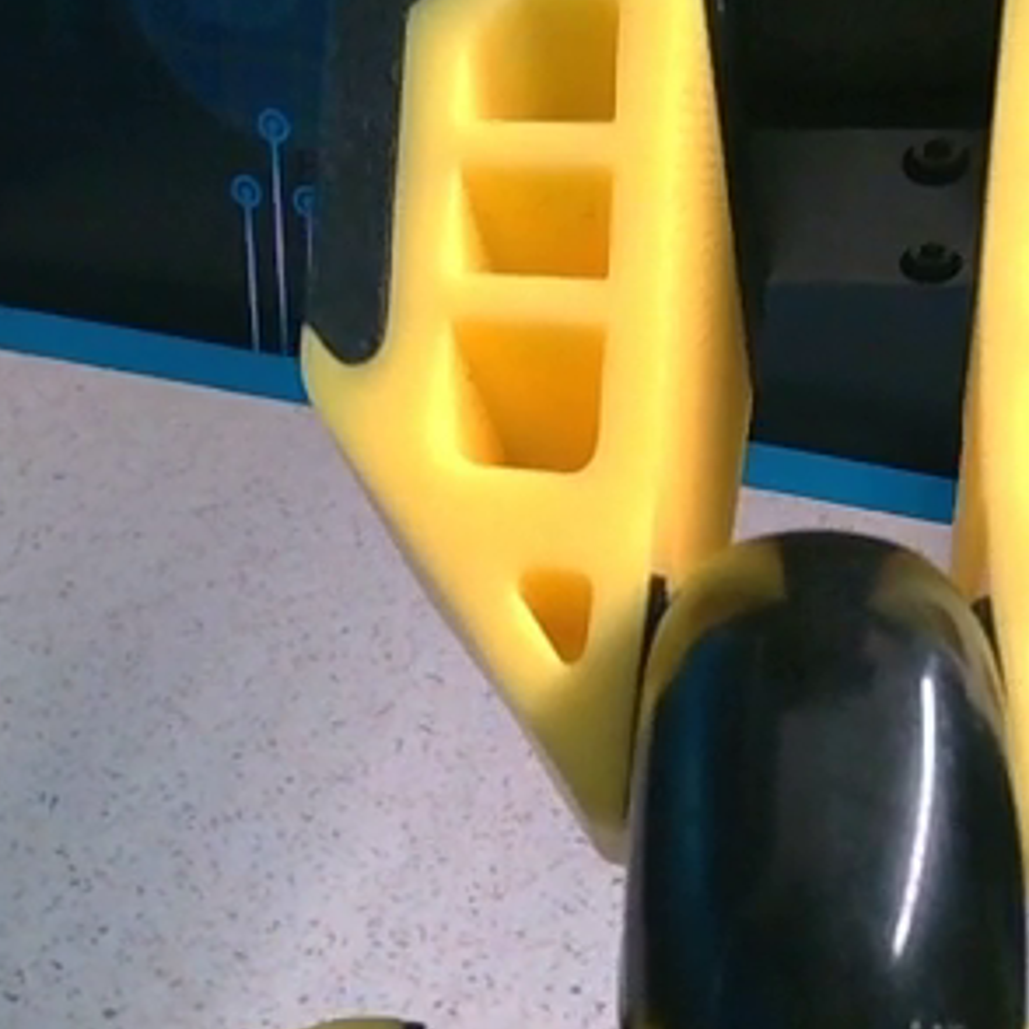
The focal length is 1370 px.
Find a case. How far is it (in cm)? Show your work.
Position in the image: (813, 964)
Opposite edges: (621, 969), (1023, 969)
Size in pixels = 1023 − 621 = 402 px
Actual size ≈ 1.9 cm
Depth = focal length × actual size ÷ size in pixels = 1370 × 1.9 ÷ 402 = 6.5 cm
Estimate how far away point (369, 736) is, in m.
0.53
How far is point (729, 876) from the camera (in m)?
0.06
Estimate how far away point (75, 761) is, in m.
0.51
